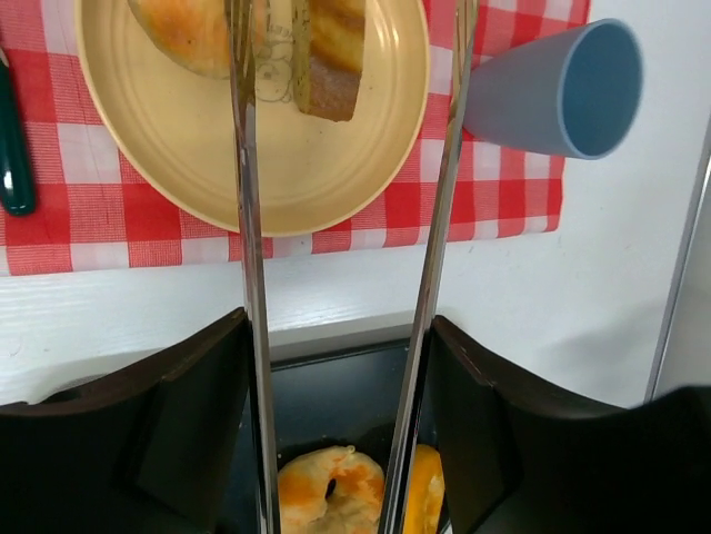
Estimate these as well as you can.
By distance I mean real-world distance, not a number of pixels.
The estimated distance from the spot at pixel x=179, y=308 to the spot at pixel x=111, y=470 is 22.8cm.
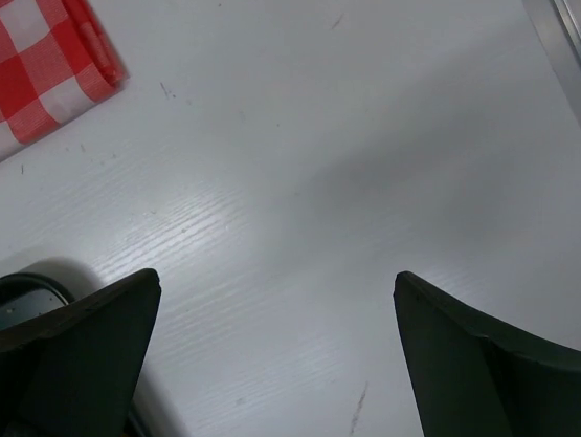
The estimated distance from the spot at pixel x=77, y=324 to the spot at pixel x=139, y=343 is 4.0cm.
